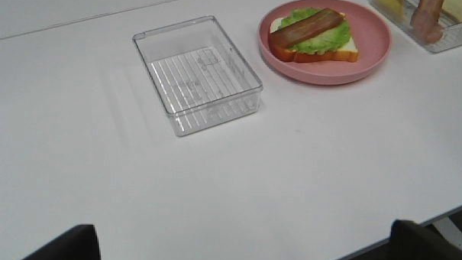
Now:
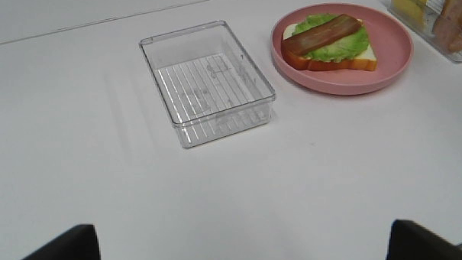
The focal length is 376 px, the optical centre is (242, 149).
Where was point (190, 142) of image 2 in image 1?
[183, 131]
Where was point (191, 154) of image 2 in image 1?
[185, 142]
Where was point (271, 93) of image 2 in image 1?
[259, 84]
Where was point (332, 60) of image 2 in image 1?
[316, 52]
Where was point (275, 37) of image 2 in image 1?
[262, 30]
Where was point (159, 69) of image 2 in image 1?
[153, 63]
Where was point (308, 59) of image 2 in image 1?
[294, 51]
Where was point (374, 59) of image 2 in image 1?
[355, 50]
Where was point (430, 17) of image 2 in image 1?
[408, 10]
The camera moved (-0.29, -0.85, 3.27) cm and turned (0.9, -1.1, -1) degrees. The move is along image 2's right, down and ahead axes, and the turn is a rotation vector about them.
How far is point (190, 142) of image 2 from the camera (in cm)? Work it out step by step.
In image 1: (183, 131)
Lens distortion: small
With the camera's turn undone = (183, 131) rotated by (-0.9, 1.1, 1) degrees = (191, 136)
Disparity in y = 136 - 142 = -6 px, too small to triangulate
Depth ≈ 46.7 cm
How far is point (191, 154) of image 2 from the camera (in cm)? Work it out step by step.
In image 1: (185, 142)
Lens distortion: small
With the camera's turn undone = (185, 142) rotated by (-0.9, 1.1, 1) degrees = (192, 147)
Disparity in y = 147 - 154 = -7 px, too small to triangulate
Depth ≈ 46.7 cm
